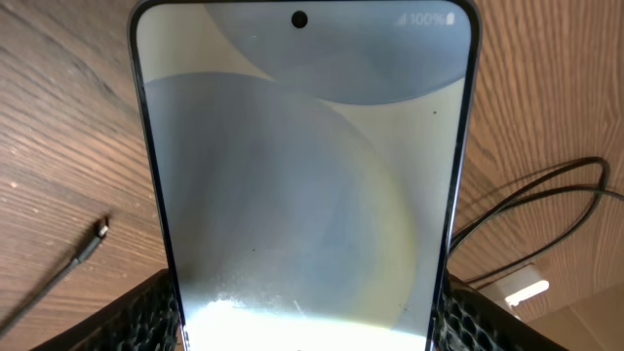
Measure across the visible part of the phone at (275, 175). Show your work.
Physical size ≈ 7.6 cm
Edge pixels: (152, 176), (459, 174)
Apparent size = √((459 - 152)² + (176 - 174)²) = 307 px
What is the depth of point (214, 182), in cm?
7.9
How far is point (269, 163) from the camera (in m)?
0.077
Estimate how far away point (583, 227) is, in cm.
38.0
